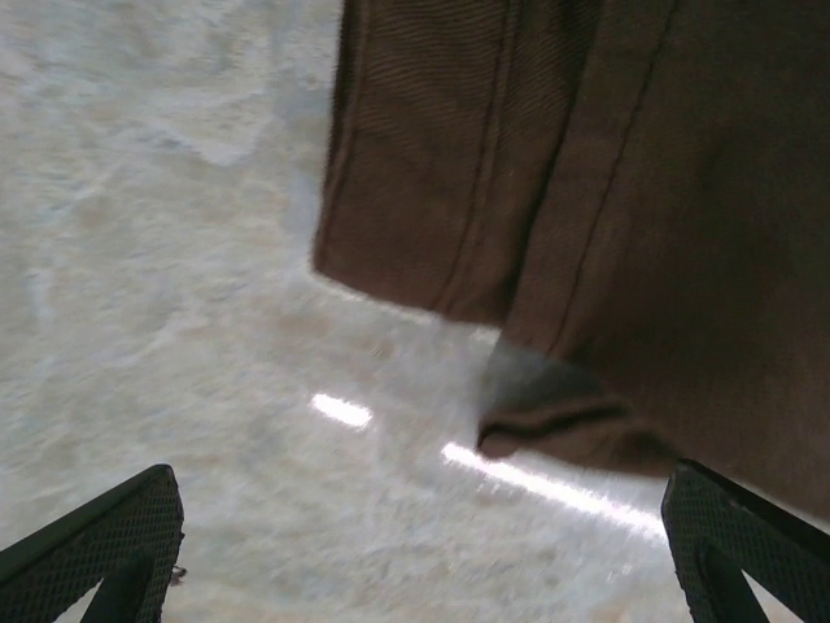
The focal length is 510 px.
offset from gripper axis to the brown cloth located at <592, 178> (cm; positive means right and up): (+4.7, +4.4)
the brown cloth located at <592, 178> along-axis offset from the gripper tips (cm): 7.1
